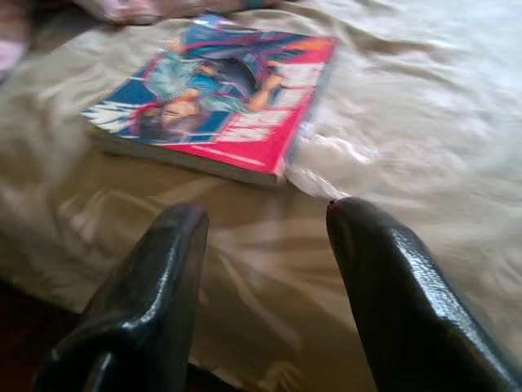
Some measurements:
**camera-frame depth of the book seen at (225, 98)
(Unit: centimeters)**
26.0 cm, roughly.

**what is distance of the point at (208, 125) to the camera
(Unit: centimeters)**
It's roughly 23.7 cm from the lens.

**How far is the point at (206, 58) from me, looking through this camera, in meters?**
Somewhere near 0.305 m.

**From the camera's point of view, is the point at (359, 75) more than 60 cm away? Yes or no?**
no

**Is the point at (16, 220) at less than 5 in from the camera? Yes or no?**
no

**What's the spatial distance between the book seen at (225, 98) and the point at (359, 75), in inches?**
Close to 5.5 in.

